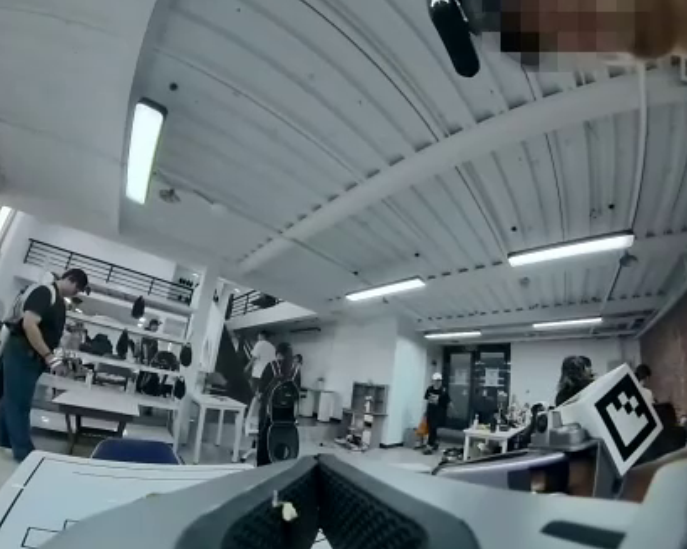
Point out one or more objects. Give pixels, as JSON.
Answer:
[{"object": "table", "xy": [66, 501]}]

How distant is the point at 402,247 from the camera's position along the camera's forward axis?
3158 millimetres

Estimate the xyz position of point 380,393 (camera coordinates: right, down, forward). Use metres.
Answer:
(0.744, 2.224, 4.434)

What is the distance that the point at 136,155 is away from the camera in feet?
4.827

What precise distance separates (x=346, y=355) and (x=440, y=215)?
11.122 feet

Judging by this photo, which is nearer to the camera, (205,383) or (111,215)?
(111,215)

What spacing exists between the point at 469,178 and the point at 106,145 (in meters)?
3.022

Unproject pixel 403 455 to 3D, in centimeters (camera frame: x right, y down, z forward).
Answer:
(118.8, 320.1, 380.7)

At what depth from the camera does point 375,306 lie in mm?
4874

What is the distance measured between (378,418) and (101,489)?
4770 millimetres

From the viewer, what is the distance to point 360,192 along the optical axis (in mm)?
2236

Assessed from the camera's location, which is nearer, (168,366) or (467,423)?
(168,366)

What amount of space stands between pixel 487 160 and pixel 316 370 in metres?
4.367

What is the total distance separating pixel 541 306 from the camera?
411.3 cm

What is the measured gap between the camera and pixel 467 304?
179.48 inches

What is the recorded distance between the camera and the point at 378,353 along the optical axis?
474.3cm

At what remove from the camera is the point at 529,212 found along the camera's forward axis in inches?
88.60

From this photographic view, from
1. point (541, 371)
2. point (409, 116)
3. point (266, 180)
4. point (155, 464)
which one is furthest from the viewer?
point (541, 371)
